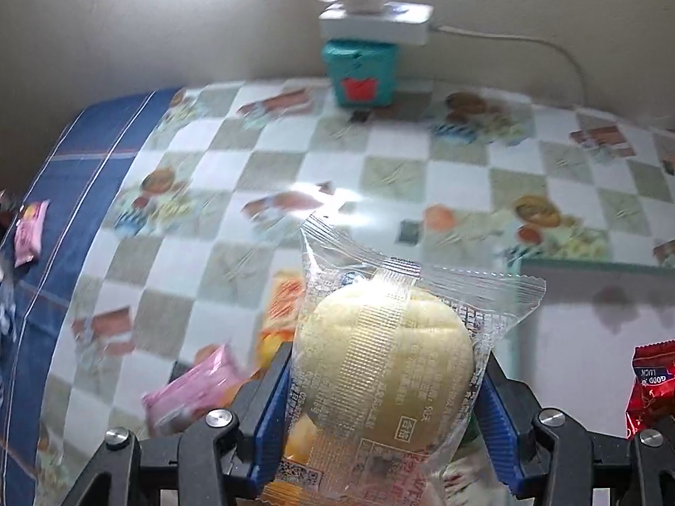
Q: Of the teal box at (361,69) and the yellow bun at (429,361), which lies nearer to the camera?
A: The yellow bun.
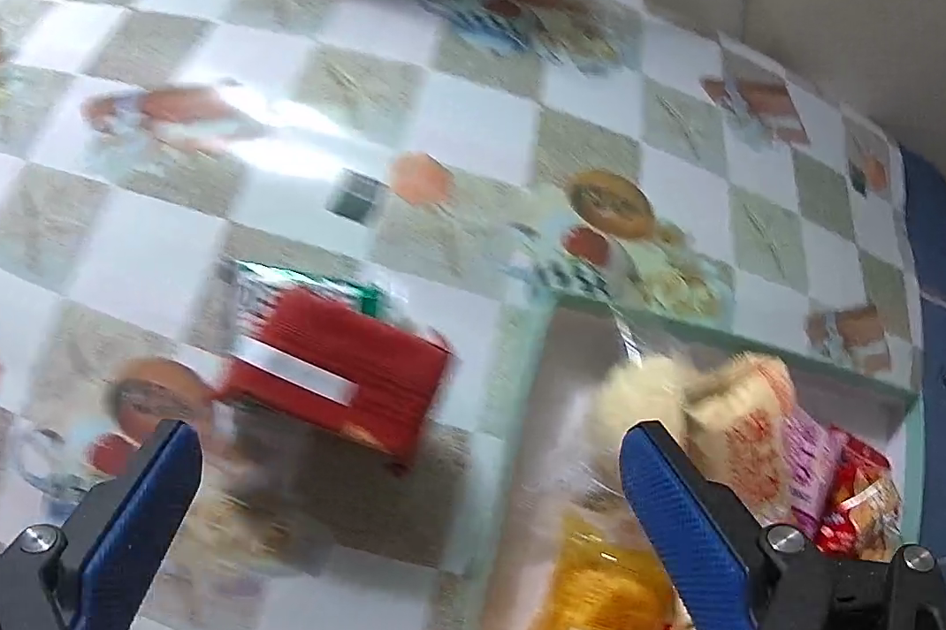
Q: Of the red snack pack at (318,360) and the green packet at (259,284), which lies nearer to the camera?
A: The red snack pack.
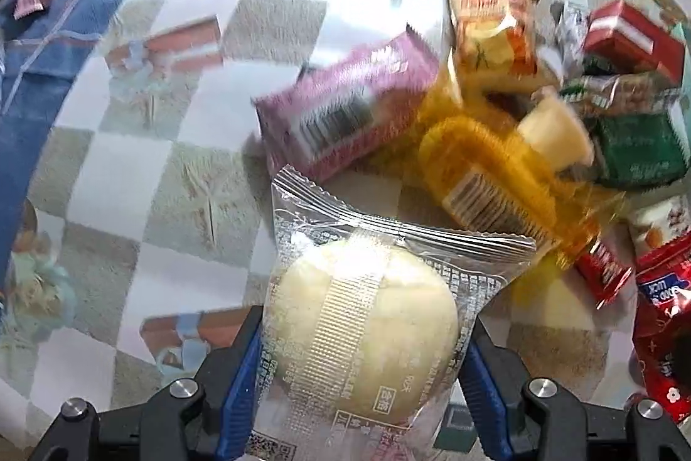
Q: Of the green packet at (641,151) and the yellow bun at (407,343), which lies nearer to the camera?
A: The yellow bun.
